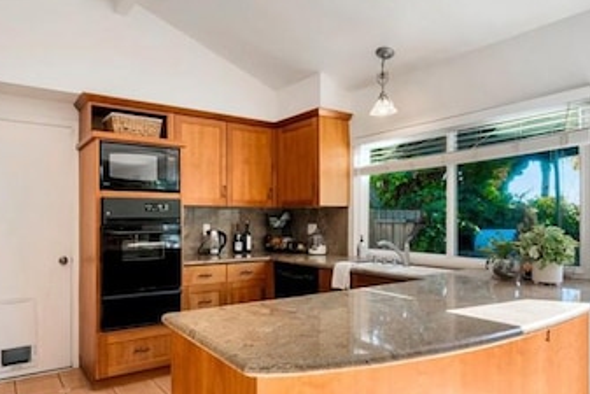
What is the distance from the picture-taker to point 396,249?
11.6 feet

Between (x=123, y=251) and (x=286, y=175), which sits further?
(x=286, y=175)

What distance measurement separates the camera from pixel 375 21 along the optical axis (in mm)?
3147

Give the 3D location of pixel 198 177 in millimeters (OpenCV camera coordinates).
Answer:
(-911, -171, 3774)

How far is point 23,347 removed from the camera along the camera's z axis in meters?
3.17

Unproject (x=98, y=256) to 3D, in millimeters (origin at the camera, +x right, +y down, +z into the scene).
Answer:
(-1483, 449, 2975)

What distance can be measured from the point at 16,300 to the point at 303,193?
2622 mm

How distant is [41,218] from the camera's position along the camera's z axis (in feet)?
10.8

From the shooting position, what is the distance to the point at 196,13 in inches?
136

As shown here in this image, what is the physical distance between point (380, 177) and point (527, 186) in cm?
126

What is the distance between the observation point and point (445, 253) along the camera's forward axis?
3.48 m

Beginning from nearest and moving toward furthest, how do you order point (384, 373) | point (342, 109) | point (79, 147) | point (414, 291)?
point (384, 373) → point (414, 291) → point (79, 147) → point (342, 109)

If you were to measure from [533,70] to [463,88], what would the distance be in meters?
0.48

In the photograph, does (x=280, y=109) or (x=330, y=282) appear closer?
(x=330, y=282)

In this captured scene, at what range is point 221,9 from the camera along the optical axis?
3.36 m

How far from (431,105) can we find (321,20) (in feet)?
3.62

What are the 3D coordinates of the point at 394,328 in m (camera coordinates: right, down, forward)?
(0.33, 0.45, 1.45)

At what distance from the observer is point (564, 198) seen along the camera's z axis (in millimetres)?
2843

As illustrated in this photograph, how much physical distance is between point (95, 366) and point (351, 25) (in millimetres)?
3192

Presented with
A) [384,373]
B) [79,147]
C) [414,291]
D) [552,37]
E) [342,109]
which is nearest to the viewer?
[384,373]

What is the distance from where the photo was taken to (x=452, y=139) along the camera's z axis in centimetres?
345

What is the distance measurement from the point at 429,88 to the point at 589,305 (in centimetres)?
204

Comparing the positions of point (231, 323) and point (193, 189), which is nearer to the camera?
point (231, 323)
